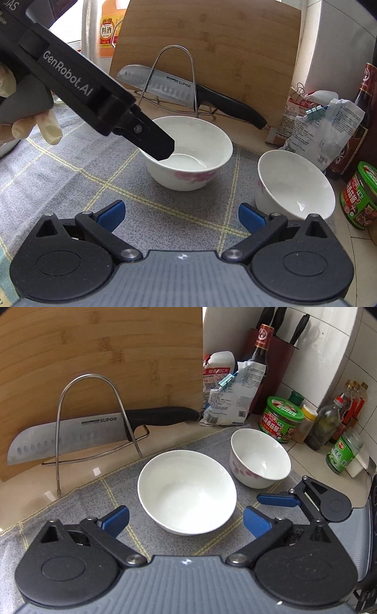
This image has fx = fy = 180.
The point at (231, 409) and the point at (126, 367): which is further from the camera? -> the point at (231, 409)
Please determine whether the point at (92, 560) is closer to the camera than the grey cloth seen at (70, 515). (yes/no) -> yes
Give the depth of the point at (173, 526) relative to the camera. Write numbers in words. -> twenty-one centimetres
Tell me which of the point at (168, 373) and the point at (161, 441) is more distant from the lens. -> the point at (161, 441)
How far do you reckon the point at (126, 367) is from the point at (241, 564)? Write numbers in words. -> twenty-four centimetres
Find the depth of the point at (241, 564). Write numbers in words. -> six centimetres
